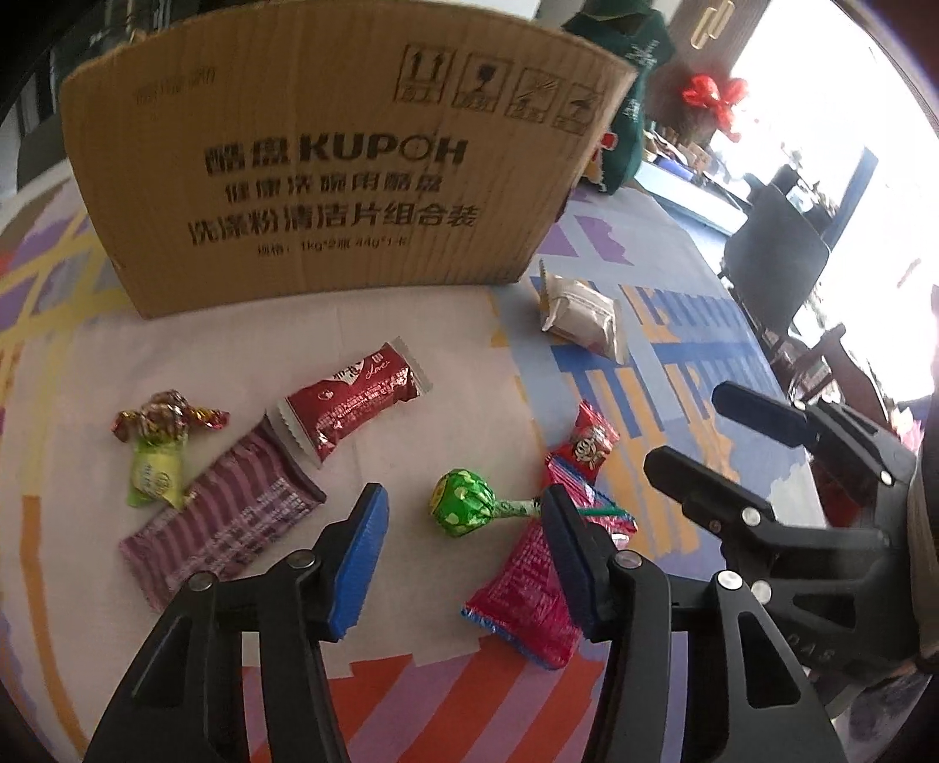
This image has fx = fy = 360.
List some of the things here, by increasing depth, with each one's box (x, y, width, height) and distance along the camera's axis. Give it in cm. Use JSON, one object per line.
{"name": "purple striped snack packet", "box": [119, 416, 207, 195], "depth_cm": 12.0}
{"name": "pink candy packet", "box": [462, 516, 174, 154], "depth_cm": 12.0}
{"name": "green wrapped candy", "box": [430, 469, 110, 68], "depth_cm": 12.7}
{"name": "small red wrapped candy", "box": [276, 337, 155, 129], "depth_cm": 13.3}
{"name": "small red wrapped candy", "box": [546, 400, 74, 85], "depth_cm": 16.2}
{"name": "silver snack packet", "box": [539, 260, 88, 105], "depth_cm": 18.5}

